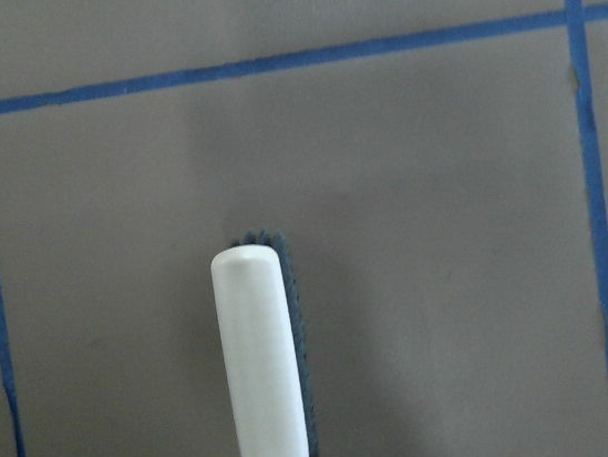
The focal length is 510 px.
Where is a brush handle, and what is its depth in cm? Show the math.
Location: (248, 285)
Opposite edges: (227, 372), (296, 362)
Apparent size = √((296 − 227)² + (372 − 362)²) = 70 px
Physical size ≈ 3.9 cm
Distance from the camera = focal length × physical size ÷ apparent size = 510 × 3.9 ÷ 70 = 28.4 cm
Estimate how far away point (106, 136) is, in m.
0.35
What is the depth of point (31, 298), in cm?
35.9
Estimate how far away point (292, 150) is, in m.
0.33
